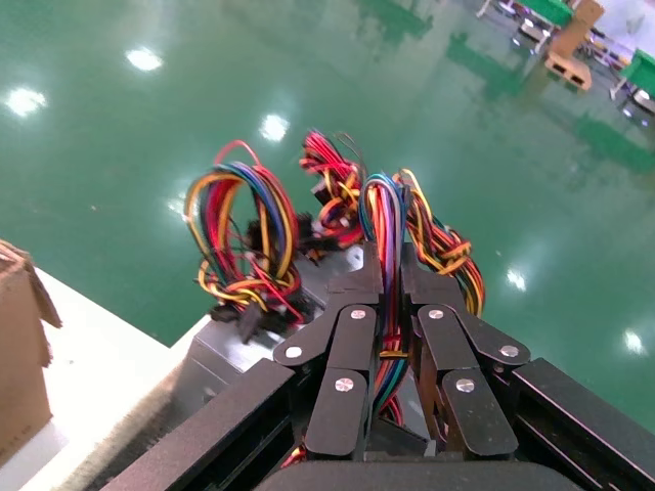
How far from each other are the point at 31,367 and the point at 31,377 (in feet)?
0.057

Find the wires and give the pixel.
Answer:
[385, 220]

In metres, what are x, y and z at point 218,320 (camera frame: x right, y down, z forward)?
(-0.068, 0.048, 0.288)

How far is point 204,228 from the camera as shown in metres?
0.293

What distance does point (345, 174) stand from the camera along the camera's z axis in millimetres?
348

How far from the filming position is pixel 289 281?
311mm

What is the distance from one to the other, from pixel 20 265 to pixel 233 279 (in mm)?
161

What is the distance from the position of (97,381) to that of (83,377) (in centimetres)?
1.7

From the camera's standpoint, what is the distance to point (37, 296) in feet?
1.263

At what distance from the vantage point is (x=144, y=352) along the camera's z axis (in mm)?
601

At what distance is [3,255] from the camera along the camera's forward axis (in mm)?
333

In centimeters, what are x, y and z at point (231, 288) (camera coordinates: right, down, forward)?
(-5.9, 2.7, 28.5)

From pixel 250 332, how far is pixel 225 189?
0.096 metres

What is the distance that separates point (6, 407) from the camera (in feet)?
1.370

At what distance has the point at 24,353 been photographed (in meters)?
0.385
